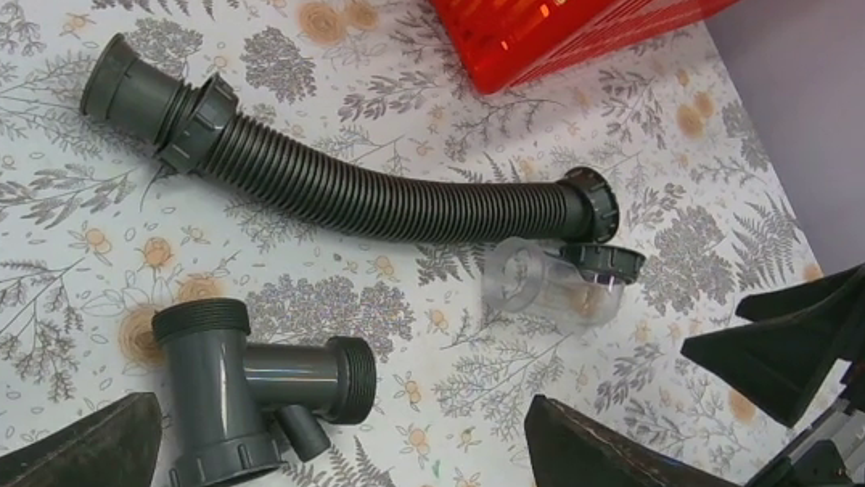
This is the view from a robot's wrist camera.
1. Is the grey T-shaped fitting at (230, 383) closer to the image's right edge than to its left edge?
no
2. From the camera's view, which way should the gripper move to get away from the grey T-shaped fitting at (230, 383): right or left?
right
